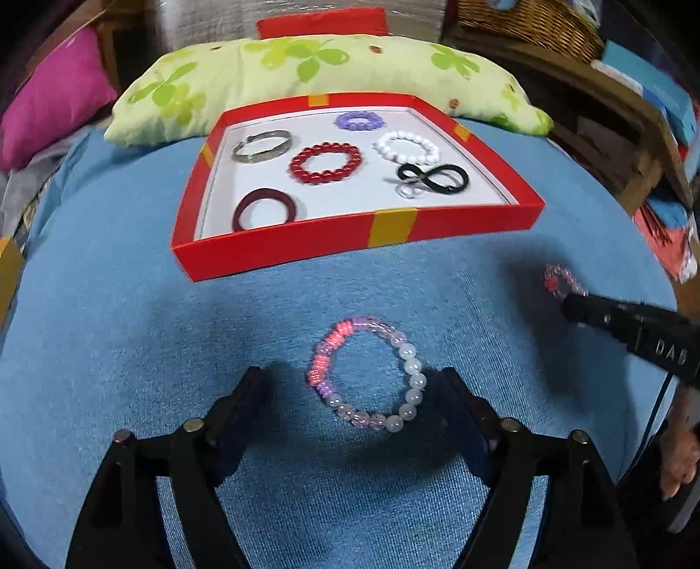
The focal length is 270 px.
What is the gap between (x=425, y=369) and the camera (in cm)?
12.3

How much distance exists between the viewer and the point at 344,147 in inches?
8.49

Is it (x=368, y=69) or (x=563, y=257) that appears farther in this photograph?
(x=368, y=69)

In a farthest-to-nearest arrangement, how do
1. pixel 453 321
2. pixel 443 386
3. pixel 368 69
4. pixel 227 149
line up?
pixel 368 69
pixel 227 149
pixel 453 321
pixel 443 386

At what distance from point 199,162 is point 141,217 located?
0.249 ft

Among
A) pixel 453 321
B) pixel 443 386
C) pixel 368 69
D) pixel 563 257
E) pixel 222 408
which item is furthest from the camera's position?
pixel 368 69

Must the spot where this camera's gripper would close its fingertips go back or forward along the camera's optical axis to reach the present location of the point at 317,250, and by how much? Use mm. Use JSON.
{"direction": "forward", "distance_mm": 22}

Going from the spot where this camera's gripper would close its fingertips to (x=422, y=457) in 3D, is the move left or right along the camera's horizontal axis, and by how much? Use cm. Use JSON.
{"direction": "right", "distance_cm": 3.3}

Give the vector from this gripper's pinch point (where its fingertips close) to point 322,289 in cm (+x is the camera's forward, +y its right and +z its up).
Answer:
(1.5, -1.5, 4.1)

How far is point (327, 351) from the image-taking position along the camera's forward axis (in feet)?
0.409

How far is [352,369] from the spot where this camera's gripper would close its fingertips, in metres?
0.009

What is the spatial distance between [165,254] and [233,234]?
0.080m

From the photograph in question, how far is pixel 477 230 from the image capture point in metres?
0.171

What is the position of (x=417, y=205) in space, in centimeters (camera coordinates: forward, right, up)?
(18.6, 5.0, 7.1)

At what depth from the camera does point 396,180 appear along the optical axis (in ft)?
0.658

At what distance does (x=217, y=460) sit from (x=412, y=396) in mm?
85

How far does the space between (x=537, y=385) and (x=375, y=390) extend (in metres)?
0.093

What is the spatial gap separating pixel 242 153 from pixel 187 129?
14.3 cm

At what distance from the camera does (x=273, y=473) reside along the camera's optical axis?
95mm

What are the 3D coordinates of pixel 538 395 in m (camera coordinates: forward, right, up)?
(0.114, 0.104, -0.052)

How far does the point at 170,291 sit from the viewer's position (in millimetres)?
141

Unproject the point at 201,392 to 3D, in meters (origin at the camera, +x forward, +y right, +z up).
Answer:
(0.111, -0.072, -0.045)

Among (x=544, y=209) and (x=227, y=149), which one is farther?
(x=227, y=149)

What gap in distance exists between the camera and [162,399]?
0.106 m

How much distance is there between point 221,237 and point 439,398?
0.131m

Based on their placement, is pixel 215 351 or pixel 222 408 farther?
pixel 215 351

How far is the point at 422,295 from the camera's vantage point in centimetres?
14.6
